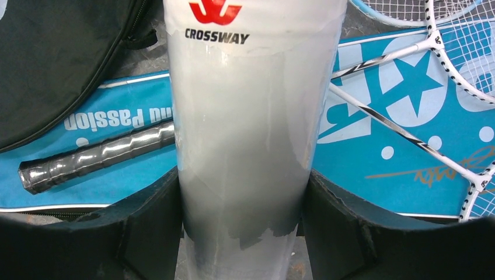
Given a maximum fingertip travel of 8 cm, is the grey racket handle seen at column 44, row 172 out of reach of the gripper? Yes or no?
Yes.
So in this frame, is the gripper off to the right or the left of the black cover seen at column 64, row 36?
right
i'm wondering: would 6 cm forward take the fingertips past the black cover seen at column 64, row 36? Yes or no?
No.
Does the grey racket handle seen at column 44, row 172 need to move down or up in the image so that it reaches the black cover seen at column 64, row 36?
up
